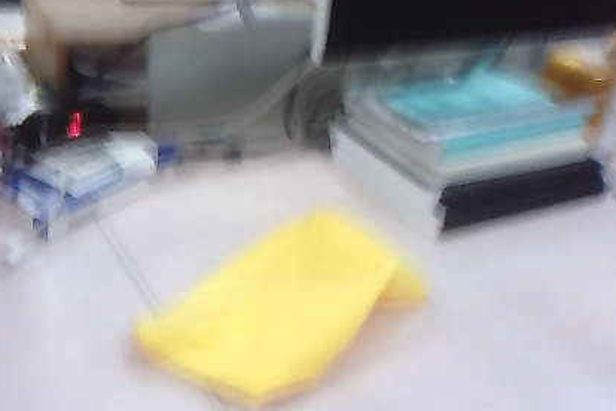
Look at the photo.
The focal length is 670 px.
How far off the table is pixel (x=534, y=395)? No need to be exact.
0.00 metres.
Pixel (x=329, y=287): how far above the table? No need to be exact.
0.05 metres.
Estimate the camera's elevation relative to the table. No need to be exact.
0.37 metres.
